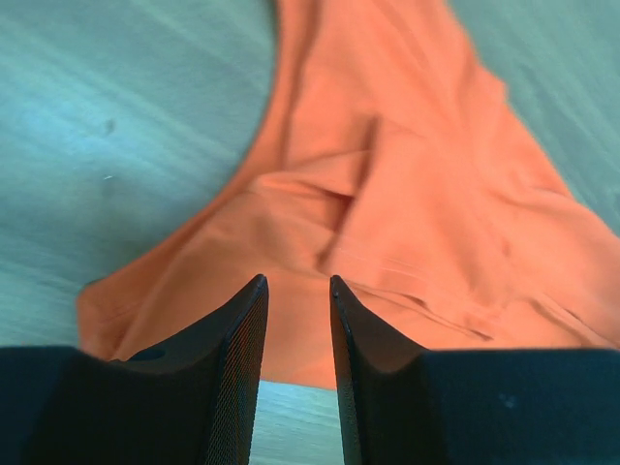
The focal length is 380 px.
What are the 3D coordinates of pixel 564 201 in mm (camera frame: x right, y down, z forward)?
(193, -27, 287)

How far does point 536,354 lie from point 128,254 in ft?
0.521

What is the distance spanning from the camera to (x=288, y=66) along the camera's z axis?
7.01 inches

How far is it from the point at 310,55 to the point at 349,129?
0.038 m

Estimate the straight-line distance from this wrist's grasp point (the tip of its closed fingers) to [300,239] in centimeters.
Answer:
2.6

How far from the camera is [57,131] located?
142 mm

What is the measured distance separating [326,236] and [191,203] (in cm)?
6.3

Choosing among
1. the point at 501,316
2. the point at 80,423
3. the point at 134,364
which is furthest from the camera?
the point at 501,316

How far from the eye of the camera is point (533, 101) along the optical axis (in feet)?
0.925

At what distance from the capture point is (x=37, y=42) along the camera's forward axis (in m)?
0.137

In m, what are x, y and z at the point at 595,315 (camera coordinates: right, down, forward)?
(0.264, 0.073, 0.350)

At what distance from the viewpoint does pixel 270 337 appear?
7.28 inches

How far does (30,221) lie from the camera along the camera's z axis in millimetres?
141

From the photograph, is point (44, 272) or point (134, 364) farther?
point (44, 272)

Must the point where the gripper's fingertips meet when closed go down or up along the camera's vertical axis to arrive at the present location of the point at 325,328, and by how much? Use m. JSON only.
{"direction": "down", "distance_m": 0.029}

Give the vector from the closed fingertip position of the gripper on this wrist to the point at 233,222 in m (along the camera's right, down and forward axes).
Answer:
(-0.026, -0.025, 0.008)

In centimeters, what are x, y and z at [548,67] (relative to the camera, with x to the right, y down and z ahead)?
(18.1, -13.0, 28.7)

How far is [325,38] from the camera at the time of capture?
0.174 m

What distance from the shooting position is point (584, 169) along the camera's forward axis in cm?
32.8

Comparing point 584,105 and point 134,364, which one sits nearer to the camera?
point 134,364

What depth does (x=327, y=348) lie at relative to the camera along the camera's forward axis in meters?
0.202

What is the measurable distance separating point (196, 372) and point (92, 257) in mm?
115

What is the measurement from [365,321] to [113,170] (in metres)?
0.120

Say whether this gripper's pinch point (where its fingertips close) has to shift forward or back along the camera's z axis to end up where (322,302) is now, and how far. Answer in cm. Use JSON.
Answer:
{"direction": "forward", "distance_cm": 4.8}

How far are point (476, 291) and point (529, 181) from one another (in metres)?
0.097

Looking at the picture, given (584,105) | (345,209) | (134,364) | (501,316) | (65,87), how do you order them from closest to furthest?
(134,364) < (65,87) < (345,209) < (501,316) < (584,105)
